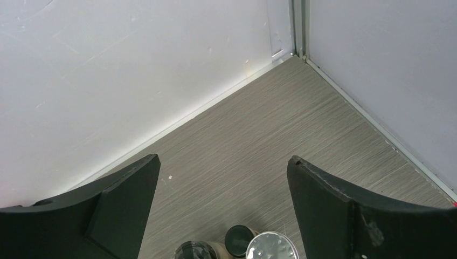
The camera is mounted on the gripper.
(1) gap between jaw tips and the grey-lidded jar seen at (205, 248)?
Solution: Estimated at 22.2 centimeters.
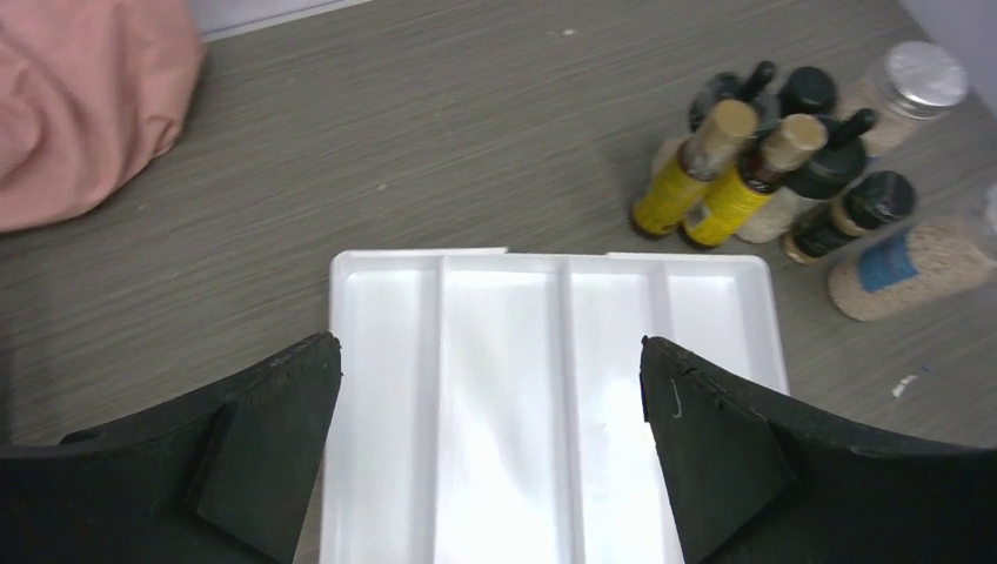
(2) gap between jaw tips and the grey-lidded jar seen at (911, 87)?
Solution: Estimated at 38.3 centimeters.
